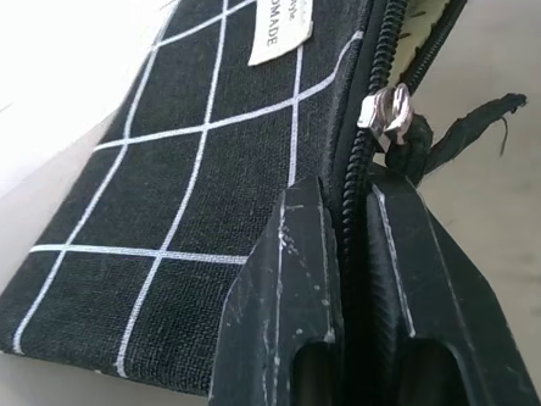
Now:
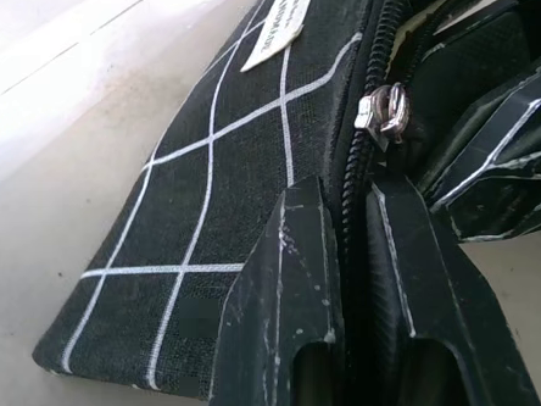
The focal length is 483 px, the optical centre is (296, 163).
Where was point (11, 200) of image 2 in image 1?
[58, 179]
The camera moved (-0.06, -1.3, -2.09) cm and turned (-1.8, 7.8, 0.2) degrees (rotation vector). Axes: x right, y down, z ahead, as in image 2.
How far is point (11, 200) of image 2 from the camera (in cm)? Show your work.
Match in image 1: (58, 179)
Lens distortion: small
Without the rotation = (58, 179) rotated by (1.8, -7.8, -0.2) degrees = (-30, 166)
Parallax in x = -30 - 11 = -41 px
Pixels from centre = -30 - 296 = -326 px
Depth = (focal length · move right - pixels from centre · move ahead) / parallax = (483 · (-0.06) - (-326) · (-2.09)) / (-41) = (-28.98 - 681.34) / (-41) = -710.32 / (-41) = 17.3 cm
